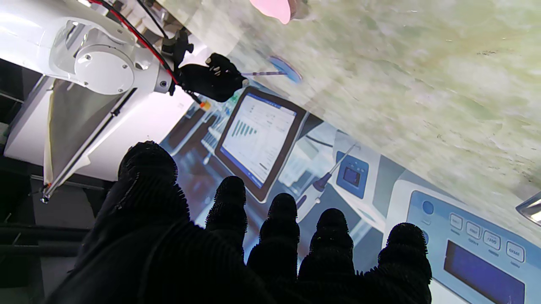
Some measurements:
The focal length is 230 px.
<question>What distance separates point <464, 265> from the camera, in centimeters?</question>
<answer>48.8 centimeters</answer>
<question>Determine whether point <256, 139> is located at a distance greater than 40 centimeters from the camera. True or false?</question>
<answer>true</answer>
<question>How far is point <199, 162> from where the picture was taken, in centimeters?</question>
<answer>107.9 centimeters</answer>
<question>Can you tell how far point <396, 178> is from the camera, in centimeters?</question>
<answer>62.7 centimeters</answer>
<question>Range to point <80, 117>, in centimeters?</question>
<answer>151.5 centimeters</answer>
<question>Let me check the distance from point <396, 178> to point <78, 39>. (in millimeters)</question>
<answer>725 millimeters</answer>
